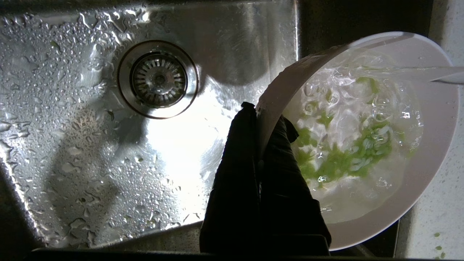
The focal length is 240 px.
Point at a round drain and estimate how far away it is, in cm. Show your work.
Position in the image: (157, 71)
Edges: (117, 79), (197, 79)
Size in the image = 197 − 117 = 80 px
Real size ≈ 11.1 cm
Distance = focal length × real size / size in the image = 240 × 11.1 / 80 = 33.3 cm
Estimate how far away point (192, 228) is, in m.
0.436
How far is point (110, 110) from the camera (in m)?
0.338
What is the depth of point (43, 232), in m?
0.372
